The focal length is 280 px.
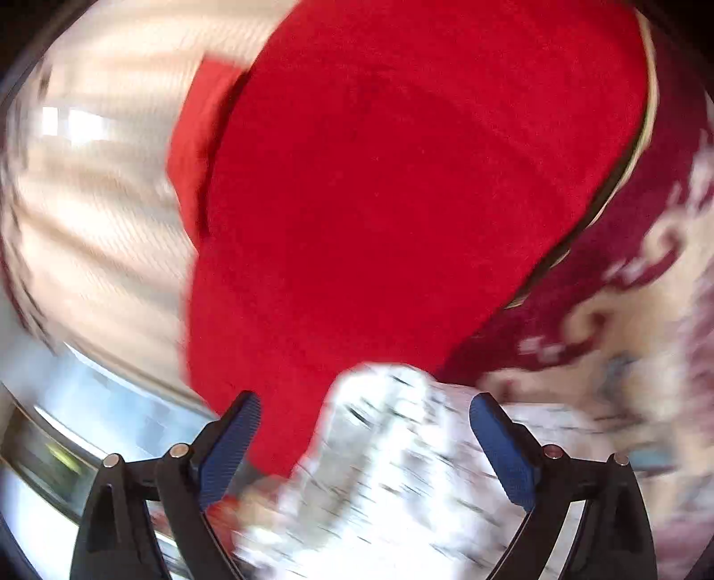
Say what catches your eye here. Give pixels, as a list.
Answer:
- white patterned cloth (401, 468)

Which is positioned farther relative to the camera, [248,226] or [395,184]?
[248,226]

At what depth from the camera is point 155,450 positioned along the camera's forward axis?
2.950 ft

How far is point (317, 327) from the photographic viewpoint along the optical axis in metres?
0.42

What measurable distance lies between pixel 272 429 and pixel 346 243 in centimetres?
52.5

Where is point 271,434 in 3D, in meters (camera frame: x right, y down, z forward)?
(-0.238, 0.319, 0.644)

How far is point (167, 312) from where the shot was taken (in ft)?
2.68

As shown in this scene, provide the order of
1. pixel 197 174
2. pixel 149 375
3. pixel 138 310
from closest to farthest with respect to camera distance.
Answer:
pixel 197 174 < pixel 138 310 < pixel 149 375

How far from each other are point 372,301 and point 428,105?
24.7 centimetres

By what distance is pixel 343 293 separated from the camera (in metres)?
0.37

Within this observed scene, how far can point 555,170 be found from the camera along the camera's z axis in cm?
18.3

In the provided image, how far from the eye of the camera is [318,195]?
1.067 ft

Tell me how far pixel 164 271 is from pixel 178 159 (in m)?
0.45

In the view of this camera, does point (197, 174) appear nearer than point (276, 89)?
No

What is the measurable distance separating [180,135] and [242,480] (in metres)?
1.10

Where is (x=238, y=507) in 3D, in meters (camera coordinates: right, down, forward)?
(-0.418, 0.659, 0.684)

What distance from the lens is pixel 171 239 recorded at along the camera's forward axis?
2.202 ft

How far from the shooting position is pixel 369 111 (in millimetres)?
250
